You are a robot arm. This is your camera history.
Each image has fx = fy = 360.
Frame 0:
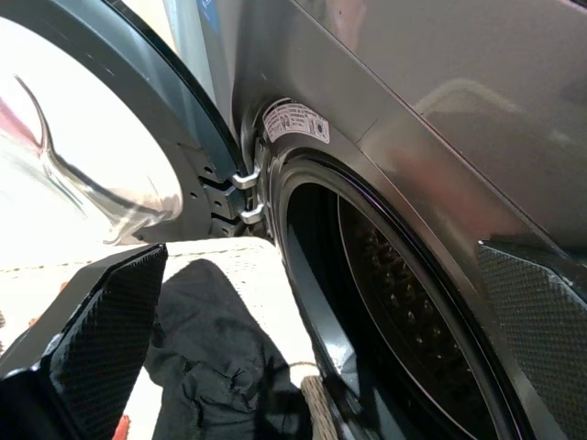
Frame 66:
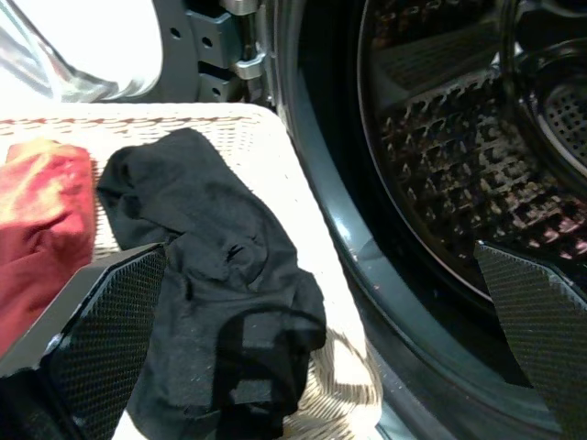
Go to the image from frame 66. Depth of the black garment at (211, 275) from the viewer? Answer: 28.2 centimeters
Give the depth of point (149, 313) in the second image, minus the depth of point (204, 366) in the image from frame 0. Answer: -27.6 centimeters
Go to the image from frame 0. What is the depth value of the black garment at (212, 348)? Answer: 38.3 centimeters
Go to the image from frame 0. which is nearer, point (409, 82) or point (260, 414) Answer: point (409, 82)
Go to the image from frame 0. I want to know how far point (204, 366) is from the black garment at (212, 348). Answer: 2.0 centimeters
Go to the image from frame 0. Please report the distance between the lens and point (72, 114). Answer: 36.2 centimeters
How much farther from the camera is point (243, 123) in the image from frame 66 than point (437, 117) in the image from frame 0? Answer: 27.5 centimeters
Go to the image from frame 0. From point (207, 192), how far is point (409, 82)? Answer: 31.7 centimeters
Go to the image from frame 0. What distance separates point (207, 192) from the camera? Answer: 41.2 centimeters
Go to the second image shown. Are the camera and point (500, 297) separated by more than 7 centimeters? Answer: yes
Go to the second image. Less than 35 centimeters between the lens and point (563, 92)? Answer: no
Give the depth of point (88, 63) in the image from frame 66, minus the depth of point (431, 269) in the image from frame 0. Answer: 15.5 centimeters
